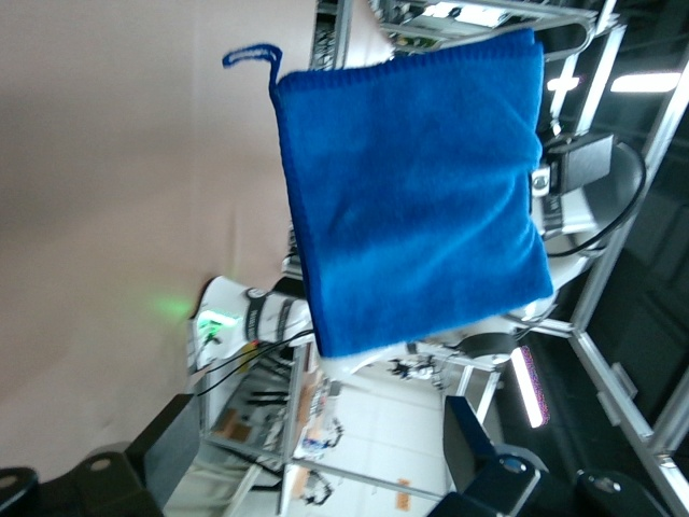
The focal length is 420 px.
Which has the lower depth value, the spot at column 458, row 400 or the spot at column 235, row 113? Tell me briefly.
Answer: Should be the spot at column 458, row 400.
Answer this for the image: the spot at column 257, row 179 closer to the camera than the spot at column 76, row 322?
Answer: No
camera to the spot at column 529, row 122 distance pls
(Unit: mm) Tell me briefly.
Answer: Looks like 219 mm.
